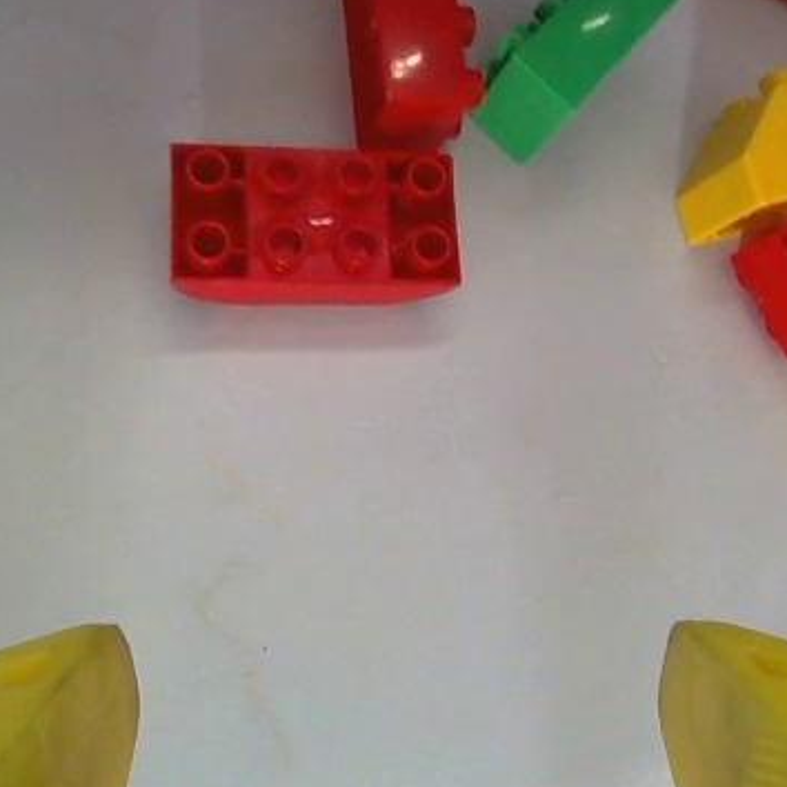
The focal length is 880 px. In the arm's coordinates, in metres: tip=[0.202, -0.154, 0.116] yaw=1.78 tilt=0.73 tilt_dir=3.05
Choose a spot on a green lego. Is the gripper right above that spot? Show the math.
Green lego: pixel (552, 61)
Going straight down, the gripper lands at: (280, 614)
Offset right in the picture ~ 0.055 m
Offset up in the picture ~ 0.119 m
Picture right, in the arm's axes = (cos(yaw), sin(yaw)) = (cos(1.78), sin(1.78)) = (-0.208, 0.978)
Picture up, in the arm's axes = (-sin(yaw), cos(yaw)) = (-0.978, -0.208)
Move = offset right * picture right + offset up * picture up = 0.055 * (-0.208, 0.978) + 0.119 * (-0.978, -0.208) = (-0.128, 0.029) m
New position = tip + move = (0.202, -0.154) + (-0.128, 0.029) = (0.074, -0.125) m
Distance to move = sqrt((-0.128)**2 + 0.029**2) = 0.131 m
Lined up (within 0.02 m)? 0.131 >= 0.02, so no
